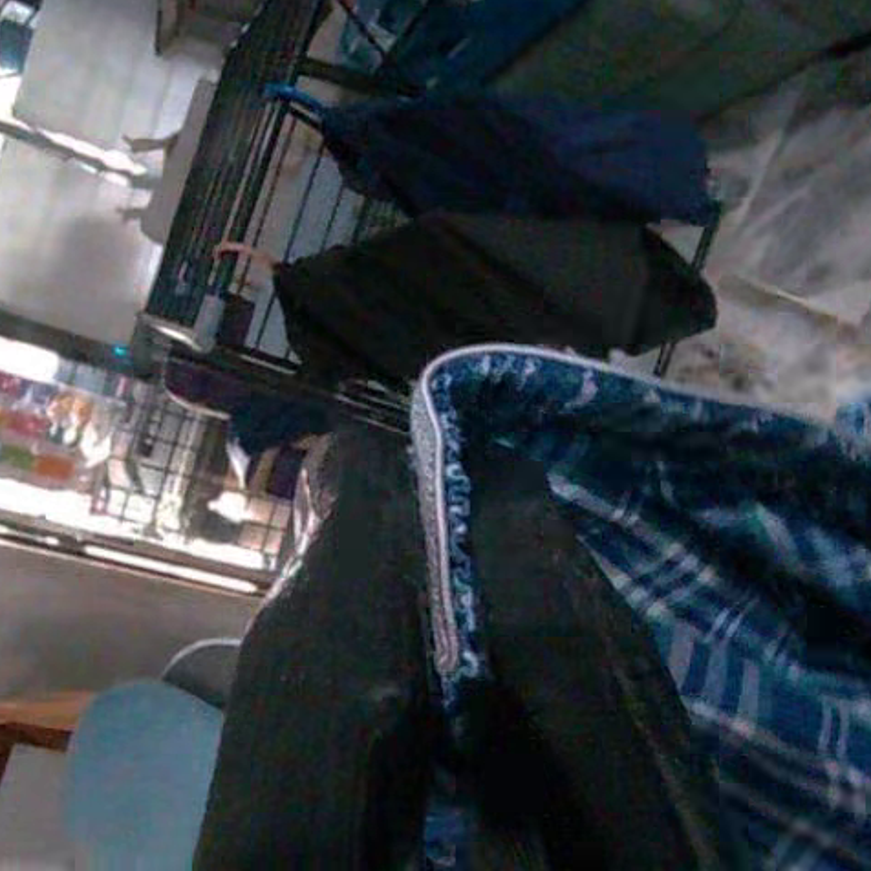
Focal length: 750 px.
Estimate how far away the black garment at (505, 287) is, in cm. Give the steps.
Physical size ~ 40.5 cm
Edge pixels: (286, 315), (687, 264)
Apparent size = sqrt((687 - 286)**2 + (315 - 264)**2) = 404 px
Depth = focal length * physical size / apparent size = 750 * 40.5 / 404 = 75.2 cm
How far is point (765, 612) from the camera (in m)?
0.112
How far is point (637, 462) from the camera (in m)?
0.102
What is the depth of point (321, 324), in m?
0.793
